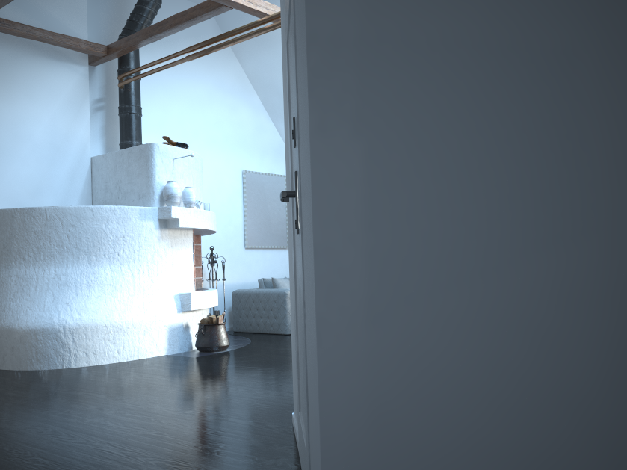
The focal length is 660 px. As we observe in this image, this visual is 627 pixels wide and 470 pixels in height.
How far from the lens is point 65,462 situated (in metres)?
3.02

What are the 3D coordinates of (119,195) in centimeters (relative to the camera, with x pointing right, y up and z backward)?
(-222, 45, -755)

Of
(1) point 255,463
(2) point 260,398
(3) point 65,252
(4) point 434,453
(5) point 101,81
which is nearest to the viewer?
(4) point 434,453

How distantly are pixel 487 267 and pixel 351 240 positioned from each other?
0.33m

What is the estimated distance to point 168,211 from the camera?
23.3ft

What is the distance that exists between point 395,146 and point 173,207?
5901mm

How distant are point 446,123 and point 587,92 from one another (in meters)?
0.28

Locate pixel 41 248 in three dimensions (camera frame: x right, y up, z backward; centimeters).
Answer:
(-276, -14, -664)

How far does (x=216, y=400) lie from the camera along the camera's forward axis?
4.41 m

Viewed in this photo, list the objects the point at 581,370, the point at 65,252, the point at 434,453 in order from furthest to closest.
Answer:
the point at 65,252, the point at 434,453, the point at 581,370

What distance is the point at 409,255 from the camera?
141 centimetres

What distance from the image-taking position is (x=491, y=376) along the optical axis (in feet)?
4.22

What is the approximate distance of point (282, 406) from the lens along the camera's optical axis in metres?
4.18

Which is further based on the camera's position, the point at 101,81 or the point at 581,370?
the point at 101,81

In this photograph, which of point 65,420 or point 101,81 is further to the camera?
point 101,81

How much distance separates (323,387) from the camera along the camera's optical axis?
1.56m

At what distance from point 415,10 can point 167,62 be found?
27.2 feet

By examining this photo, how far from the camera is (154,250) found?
7.09 meters

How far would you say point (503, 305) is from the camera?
1275mm

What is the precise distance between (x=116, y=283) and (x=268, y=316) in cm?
274

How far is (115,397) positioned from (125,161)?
3.55 m

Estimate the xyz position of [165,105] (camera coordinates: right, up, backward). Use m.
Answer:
(-2.03, 1.77, -9.09)

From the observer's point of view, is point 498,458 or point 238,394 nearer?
point 498,458
